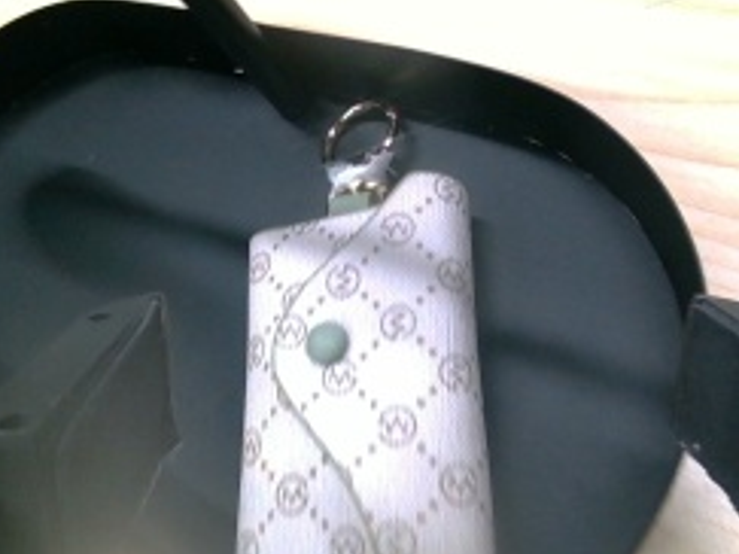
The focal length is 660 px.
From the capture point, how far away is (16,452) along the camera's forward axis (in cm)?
6.2

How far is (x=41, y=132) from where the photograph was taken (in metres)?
0.272

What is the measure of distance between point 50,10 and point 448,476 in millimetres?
228

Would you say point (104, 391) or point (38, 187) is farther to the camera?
point (38, 187)

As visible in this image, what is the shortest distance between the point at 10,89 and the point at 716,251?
27.0 cm

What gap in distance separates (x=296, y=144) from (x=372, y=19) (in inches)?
2.18

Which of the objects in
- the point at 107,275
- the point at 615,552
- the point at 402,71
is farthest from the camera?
the point at 107,275

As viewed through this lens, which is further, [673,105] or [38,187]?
[38,187]

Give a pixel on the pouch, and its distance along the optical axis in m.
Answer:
(369,427), 0.150 m

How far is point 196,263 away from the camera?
0.216 meters

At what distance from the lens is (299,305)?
0.167 m

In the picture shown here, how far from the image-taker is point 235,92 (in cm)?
24.0

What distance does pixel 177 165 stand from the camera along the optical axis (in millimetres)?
236

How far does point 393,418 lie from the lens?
0.149m

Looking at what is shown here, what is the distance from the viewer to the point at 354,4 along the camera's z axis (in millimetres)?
241

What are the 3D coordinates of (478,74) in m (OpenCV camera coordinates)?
(0.028, -0.052, 0.173)

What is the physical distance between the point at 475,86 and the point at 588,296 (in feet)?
0.206

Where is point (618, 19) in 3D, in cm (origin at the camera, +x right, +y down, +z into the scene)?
(7.5, -7.7, 20.0)
